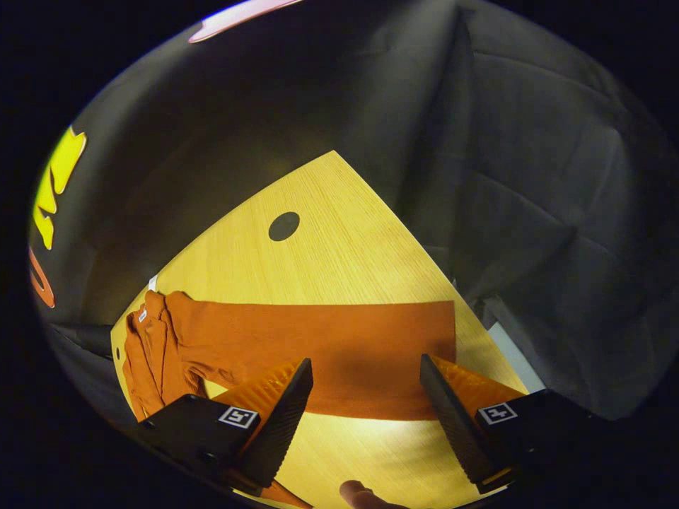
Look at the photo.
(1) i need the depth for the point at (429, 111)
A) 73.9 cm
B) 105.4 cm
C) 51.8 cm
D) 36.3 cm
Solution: D
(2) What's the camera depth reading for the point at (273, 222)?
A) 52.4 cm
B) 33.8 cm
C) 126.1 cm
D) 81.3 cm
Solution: B
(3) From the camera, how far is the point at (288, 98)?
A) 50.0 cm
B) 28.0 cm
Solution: B
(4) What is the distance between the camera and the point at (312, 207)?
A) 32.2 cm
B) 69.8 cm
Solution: A
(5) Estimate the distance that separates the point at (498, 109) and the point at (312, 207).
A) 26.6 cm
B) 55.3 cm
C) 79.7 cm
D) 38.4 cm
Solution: D
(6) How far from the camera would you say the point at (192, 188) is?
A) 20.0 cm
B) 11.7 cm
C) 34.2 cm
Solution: C
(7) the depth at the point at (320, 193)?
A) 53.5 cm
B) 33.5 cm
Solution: B
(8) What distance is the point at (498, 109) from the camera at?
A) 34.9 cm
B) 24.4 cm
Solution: B
